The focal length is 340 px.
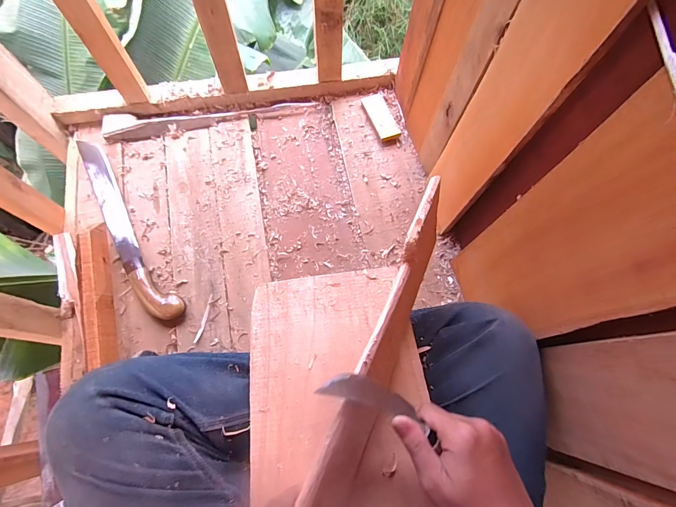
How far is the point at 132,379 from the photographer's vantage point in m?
0.360

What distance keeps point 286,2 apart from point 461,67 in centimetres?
122.8

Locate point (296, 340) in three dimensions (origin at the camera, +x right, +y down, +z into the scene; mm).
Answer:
(-51, 108, 427)

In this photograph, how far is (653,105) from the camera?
0.850ft

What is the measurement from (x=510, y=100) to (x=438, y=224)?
0.282 meters

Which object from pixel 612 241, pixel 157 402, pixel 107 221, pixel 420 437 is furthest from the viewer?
pixel 107 221

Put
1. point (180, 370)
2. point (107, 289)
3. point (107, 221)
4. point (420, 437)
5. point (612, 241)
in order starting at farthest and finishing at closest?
1. point (107, 221)
2. point (107, 289)
3. point (180, 370)
4. point (612, 241)
5. point (420, 437)

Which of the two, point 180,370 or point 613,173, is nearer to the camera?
point 613,173

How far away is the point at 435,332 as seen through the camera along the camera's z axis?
43.1cm

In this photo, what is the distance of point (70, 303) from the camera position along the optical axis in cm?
59.3

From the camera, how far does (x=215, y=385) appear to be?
0.397 meters

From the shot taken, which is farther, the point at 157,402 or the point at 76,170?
the point at 76,170

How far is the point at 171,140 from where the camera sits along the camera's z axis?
28.61 inches

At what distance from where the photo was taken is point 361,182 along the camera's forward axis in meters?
0.706

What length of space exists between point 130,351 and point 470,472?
556 mm

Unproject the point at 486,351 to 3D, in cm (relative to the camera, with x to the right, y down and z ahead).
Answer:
(17.3, 11.5, 40.2)

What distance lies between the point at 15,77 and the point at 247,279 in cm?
54.4

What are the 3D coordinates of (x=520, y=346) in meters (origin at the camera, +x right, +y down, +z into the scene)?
(0.214, 0.109, 0.405)

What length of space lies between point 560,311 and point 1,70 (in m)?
0.928

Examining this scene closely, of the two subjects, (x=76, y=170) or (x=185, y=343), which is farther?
(x=76, y=170)

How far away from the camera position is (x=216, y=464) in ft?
1.187

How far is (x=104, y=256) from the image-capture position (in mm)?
579

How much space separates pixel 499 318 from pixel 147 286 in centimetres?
56.1
